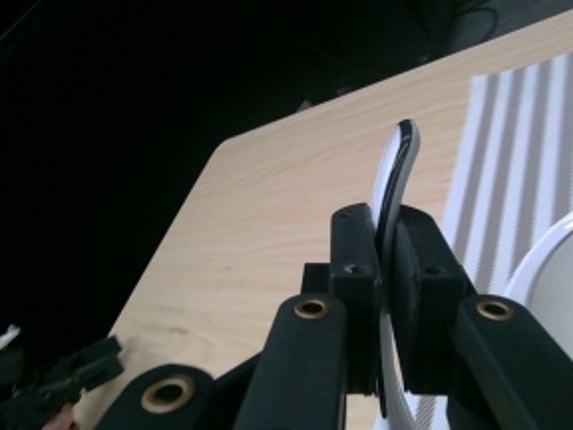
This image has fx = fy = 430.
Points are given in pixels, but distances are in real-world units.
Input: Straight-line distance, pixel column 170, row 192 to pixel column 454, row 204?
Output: approximately 113.4 cm
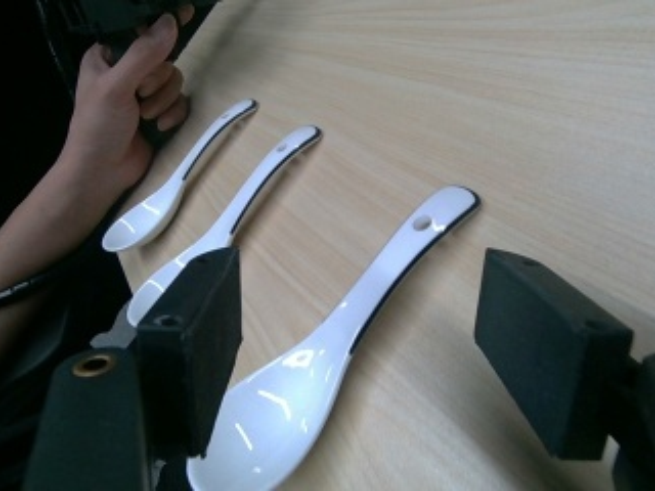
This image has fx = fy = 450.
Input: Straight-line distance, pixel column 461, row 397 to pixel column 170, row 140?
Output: approximately 30.6 cm
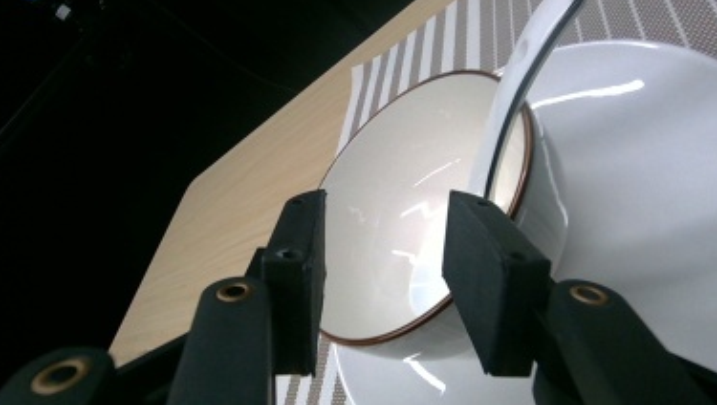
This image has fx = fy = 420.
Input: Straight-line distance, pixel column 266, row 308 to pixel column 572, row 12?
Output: approximately 11.0 cm
